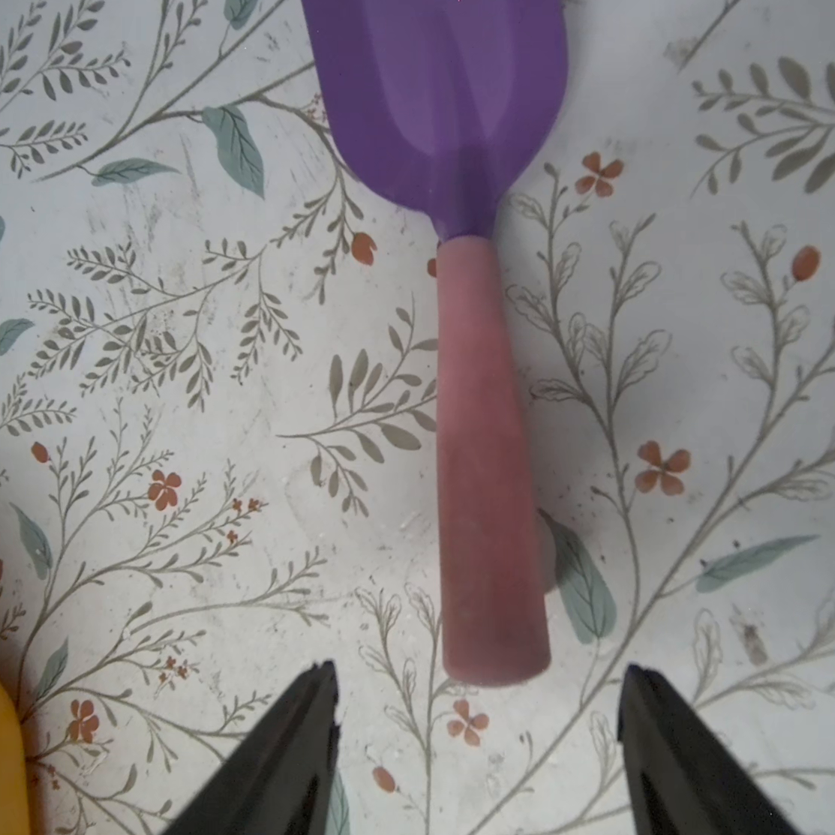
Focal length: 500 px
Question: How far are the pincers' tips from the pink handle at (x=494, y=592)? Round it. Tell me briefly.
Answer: roughly 1 in

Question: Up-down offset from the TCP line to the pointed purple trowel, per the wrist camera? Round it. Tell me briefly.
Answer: Estimate: 4 in up.

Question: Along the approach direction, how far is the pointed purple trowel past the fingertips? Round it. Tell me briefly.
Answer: The pointed purple trowel is 4 in ahead.

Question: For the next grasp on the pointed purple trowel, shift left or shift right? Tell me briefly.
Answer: Left, that's it.

